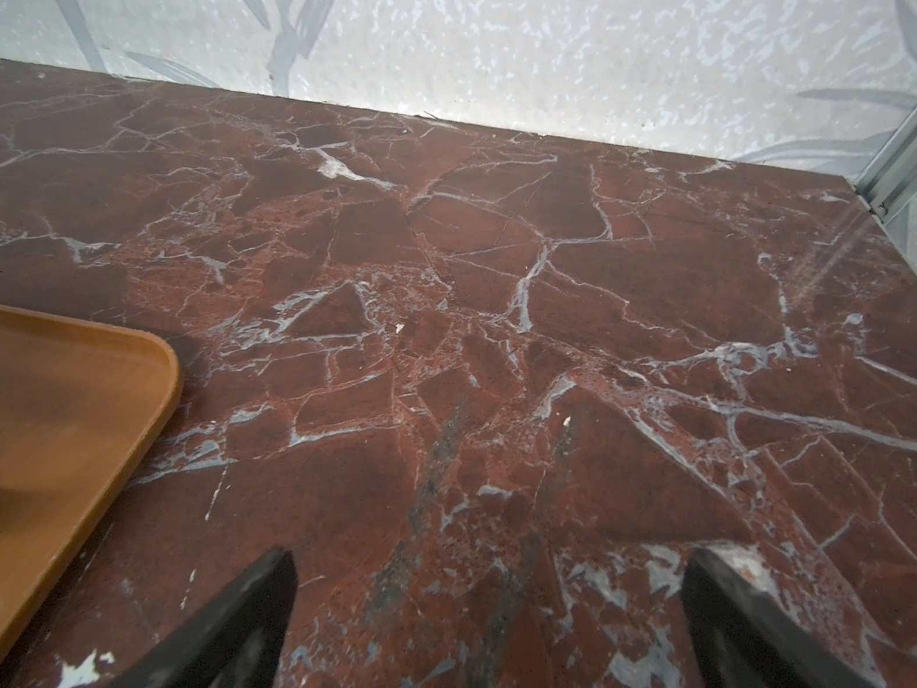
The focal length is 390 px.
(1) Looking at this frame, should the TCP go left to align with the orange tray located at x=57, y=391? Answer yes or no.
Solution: Yes
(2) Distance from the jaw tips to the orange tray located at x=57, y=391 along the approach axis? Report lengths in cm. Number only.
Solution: 9.3
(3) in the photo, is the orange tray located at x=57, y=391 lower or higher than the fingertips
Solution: Higher
